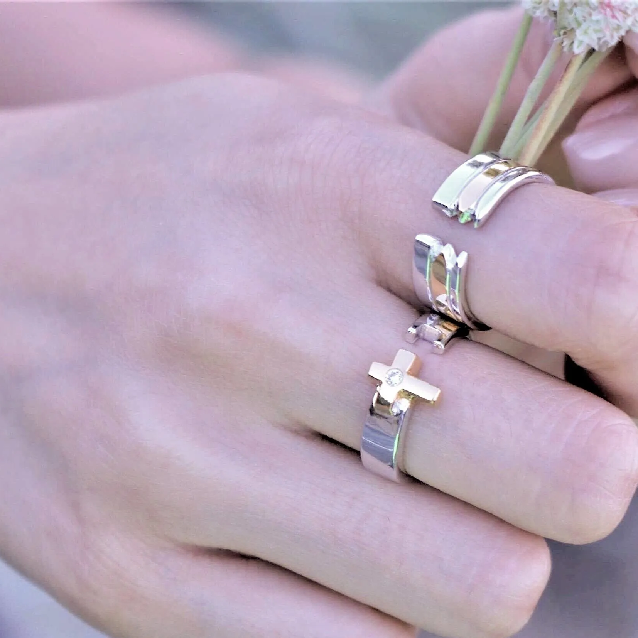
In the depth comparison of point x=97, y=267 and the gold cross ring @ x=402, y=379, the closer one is the gold cross ring @ x=402, y=379.
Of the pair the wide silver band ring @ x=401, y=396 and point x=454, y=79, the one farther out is point x=454, y=79.
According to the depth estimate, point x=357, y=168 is 13.2cm from the camera.
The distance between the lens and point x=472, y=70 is 16.8cm.
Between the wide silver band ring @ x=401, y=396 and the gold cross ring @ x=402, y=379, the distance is 0.2cm.
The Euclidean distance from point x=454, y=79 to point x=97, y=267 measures 6.6cm.
